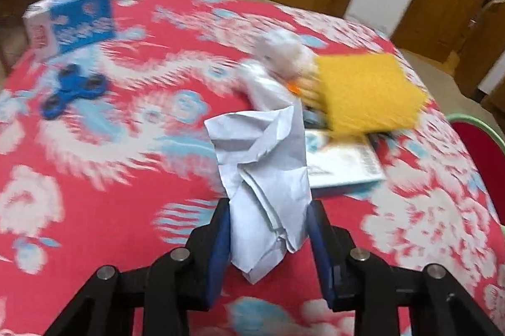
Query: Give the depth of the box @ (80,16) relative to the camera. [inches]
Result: I'd estimate 7.8 in.
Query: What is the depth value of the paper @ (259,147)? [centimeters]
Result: The depth is 11.4 cm.
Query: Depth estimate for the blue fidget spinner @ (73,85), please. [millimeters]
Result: About 177 mm from the camera.
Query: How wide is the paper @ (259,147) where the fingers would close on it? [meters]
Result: Best guess: 0.038 m.
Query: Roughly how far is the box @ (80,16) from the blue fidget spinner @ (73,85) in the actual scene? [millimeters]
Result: About 94 mm apart.
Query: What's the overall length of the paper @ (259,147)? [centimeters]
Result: I'd guess 7.4 cm.
